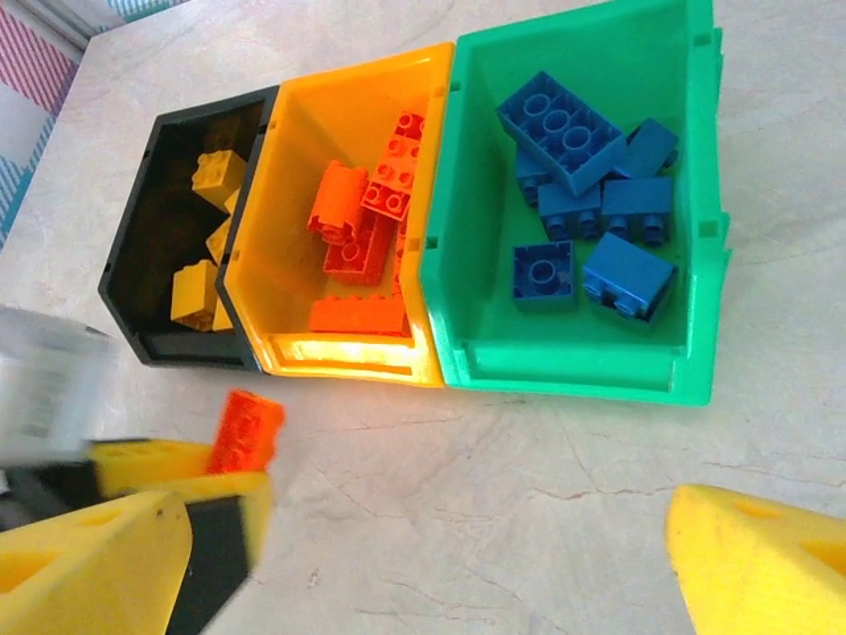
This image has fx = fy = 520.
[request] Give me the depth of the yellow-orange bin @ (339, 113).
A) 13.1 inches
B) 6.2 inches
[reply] A)
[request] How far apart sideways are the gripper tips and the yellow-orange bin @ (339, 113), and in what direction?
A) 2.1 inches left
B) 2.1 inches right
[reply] A)
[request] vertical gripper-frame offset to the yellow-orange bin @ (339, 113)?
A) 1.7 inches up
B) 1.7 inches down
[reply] A)
